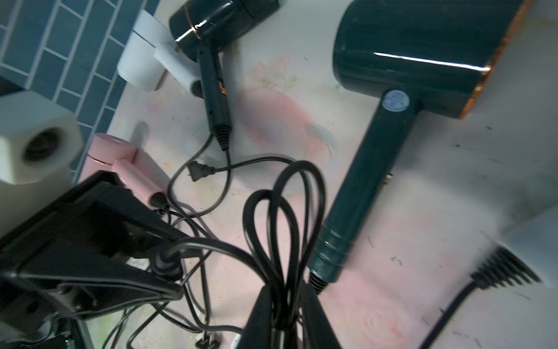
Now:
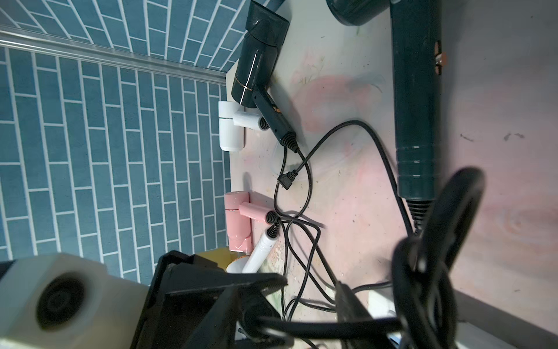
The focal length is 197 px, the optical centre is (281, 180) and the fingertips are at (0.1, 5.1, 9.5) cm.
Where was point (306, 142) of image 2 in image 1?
[239, 146]
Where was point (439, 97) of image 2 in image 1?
[372, 207]
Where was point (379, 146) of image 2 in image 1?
[308, 202]
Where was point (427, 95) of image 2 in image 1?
[366, 200]
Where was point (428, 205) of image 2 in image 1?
[324, 285]
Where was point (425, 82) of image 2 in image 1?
[370, 189]
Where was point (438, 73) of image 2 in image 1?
[381, 188]
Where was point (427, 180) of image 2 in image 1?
[333, 266]
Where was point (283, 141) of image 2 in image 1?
[214, 129]
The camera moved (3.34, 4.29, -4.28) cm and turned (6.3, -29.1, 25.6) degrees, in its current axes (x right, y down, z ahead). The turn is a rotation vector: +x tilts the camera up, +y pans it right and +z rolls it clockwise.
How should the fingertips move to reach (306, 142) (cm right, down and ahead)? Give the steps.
Same point in image 1: (239, 146)
Lens distortion: small
Corrected for the turn = (239, 146) rotated by (-6.3, 29.1, -25.6) degrees = (332, 166)
Disparity in x = 332 - 306 = 26 px
Pixels from centre = 332 - 281 = 51 px
Depth = (focal length * move right - pixels from centre * move ahead) / disparity = (197 * 3.34 - 51 * (-4.28)) / 26 = (657.98 - (-218.28)) / 26 = 876.26 / 26 = 33.7 cm
Right of the camera ~ 4.3 cm
Down from the camera ~ -6.1 cm
From the fingertips = (right, down, depth) - fingertips = (4.3, -6.1, 33.7) - (0.1, 5.1, 9.5) = (4.2, -11.2, 24.2) cm
Would the fingertips close on that exact spot? no
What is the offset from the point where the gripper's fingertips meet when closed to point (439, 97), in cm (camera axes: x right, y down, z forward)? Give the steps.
Same point in image 1: (372, 207)
Lens distortion: small
Corrected for the turn = (372, 207) rotated by (-6.3, 29.1, -25.6) degrees = (562, 153)
Disparity in x = 562 - 439 = 123 px
Pixels from centre = 562 - 281 = 281 px
Depth = (focal length * move right - pixels from centre * move ahead) / disparity = (197 * 3.34 - 281 * (-4.28)) / 123 = (657.98 - (-1202.68)) / 123 = 1860.66 / 123 = 15.1 cm
Right of the camera ~ 12.2 cm
Down from the camera ~ -6.0 cm
From the fingertips = (right, down, depth) - fingertips = (12.2, -6.0, 15.1) - (0.1, 5.1, 9.5) = (12.1, -11.1, 5.6) cm
Would the fingertips close on that exact spot? no
